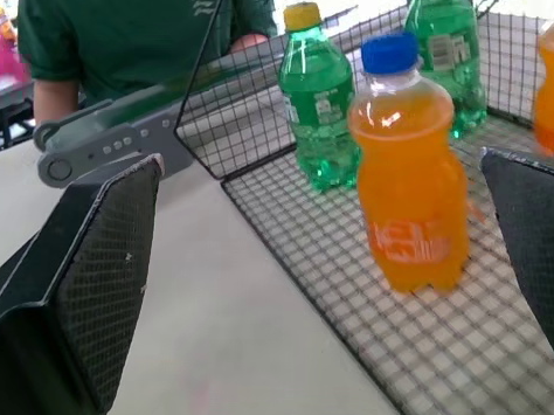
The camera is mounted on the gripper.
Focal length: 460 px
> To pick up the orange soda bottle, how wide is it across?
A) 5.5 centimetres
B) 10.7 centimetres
A
